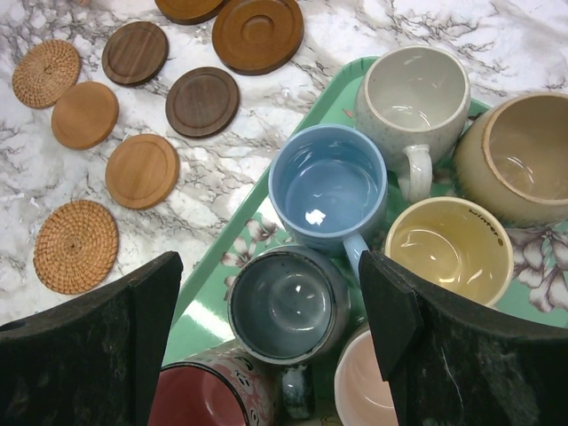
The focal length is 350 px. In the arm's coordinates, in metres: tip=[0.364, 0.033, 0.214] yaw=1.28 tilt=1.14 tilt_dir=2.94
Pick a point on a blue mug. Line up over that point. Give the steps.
Blue mug: pixel (328, 184)
Where the gripper would land: (311, 282)
Error right in the image ~ 0.019 m
Error up in the image ~ 0.096 m
Image right, in the arm's axes = (cos(yaw), sin(yaw)) = (cos(1.28), sin(1.28)) = (0.287, 0.958)
Image up, in the arm's axes = (-sin(yaw), cos(yaw)) = (-0.958, 0.287)
Move = error right * image right + error up * image up = 0.019 * (0.287, 0.958) + 0.096 * (-0.958, 0.287) = (-0.087, 0.046) m
New position = tip + move = (0.364, 0.033) + (-0.087, 0.046) = (0.277, 0.079) m
Distance to move = sqrt((-0.087)**2 + 0.046**2) = 0.098 m
Already lined up (within 0.02 m)? 0.098 >= 0.02, so no
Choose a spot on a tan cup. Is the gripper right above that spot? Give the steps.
Tan cup: pixel (511, 154)
Where the gripper would land: (311, 282)
Error right in the image ~ 0.185 m
Error up in the image ~ 0.108 m
Image right, in the arm's axes = (cos(yaw), sin(yaw)) = (cos(1.28), sin(1.28)) = (0.287, 0.958)
Image up, in the arm's axes = (-sin(yaw), cos(yaw)) = (-0.958, 0.287)
Move = error right * image right + error up * image up = 0.185 * (0.287, 0.958) + 0.108 * (-0.958, 0.287) = (-0.050, 0.208) m
New position = tip + move = (0.364, 0.033) + (-0.050, 0.208) = (0.314, 0.241) m
Distance to move = sqrt((-0.050)**2 + 0.208**2) = 0.214 m
Lined up (within 0.02 m)? 0.214 >= 0.02, so no
